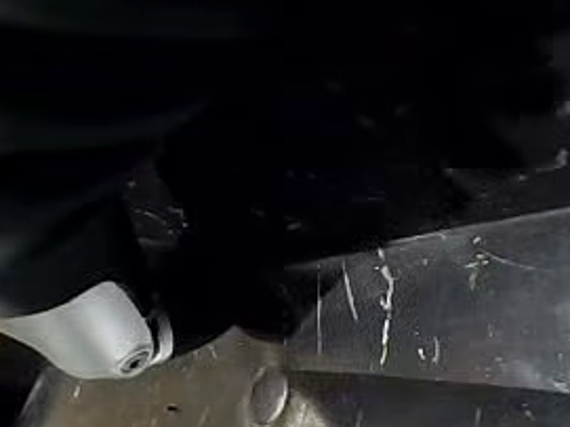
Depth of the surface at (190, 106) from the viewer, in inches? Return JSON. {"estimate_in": 3.0}
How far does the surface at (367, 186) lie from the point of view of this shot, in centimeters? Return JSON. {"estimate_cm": 10.0}
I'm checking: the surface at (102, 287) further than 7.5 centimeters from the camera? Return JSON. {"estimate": true}
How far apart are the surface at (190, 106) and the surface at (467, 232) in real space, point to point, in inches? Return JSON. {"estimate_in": 1.8}
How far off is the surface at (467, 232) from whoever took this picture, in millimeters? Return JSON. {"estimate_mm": 98}
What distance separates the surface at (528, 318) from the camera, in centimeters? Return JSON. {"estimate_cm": 8.5}
